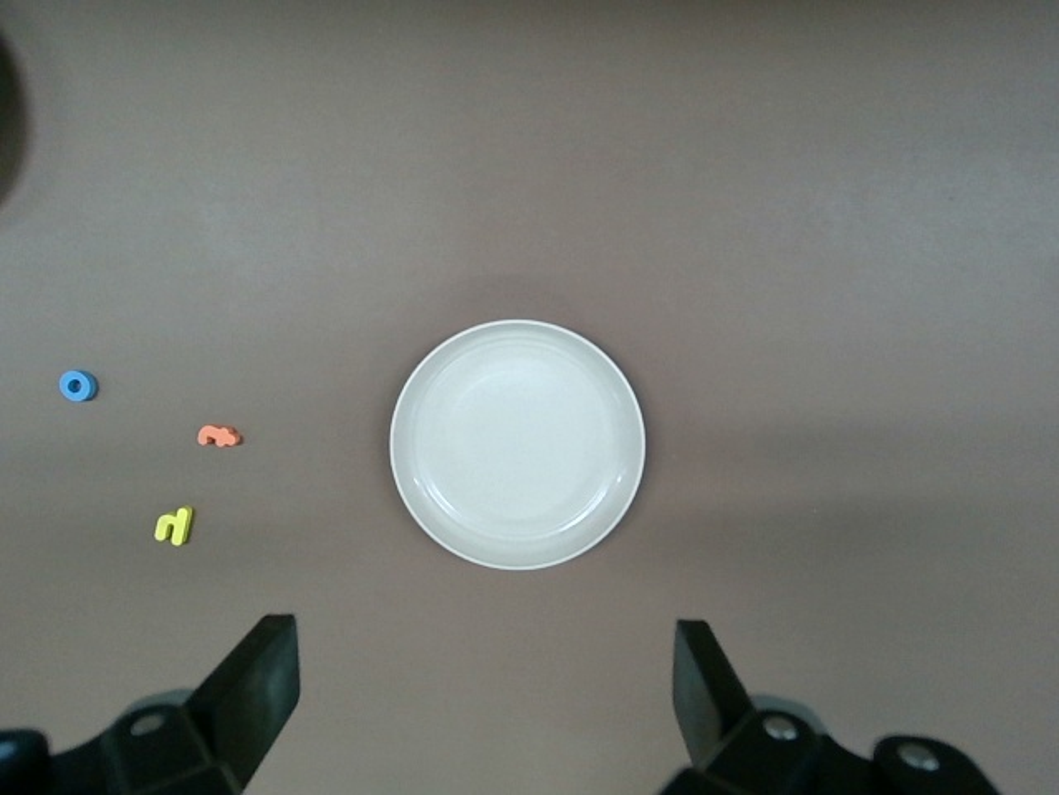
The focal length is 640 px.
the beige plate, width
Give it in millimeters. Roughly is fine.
200
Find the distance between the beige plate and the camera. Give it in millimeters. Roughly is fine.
518
